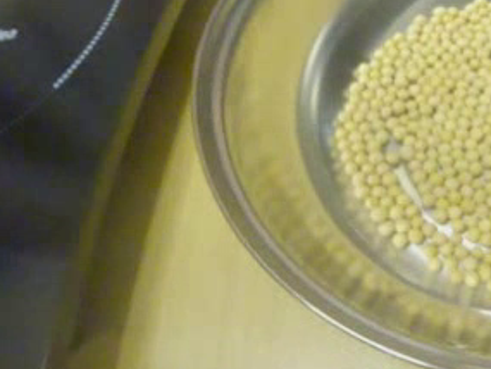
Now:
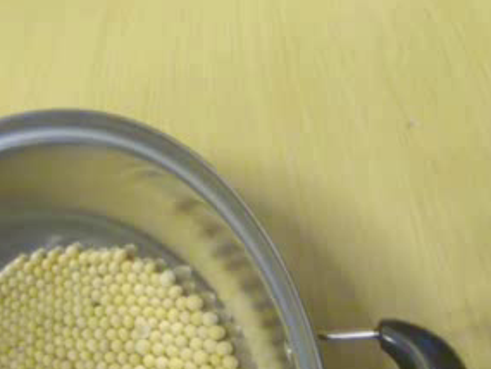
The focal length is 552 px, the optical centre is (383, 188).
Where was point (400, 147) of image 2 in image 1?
out of view
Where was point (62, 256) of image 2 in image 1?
out of view
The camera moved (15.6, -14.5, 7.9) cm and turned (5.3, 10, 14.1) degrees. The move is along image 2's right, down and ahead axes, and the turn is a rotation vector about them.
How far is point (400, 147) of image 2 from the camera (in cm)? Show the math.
Match in image 1: out of view, so can't triangulate
Depth ≈ 27.4 cm
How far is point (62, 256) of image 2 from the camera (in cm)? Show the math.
Match in image 1: out of view, so can't triangulate
Depth ≈ 24.1 cm
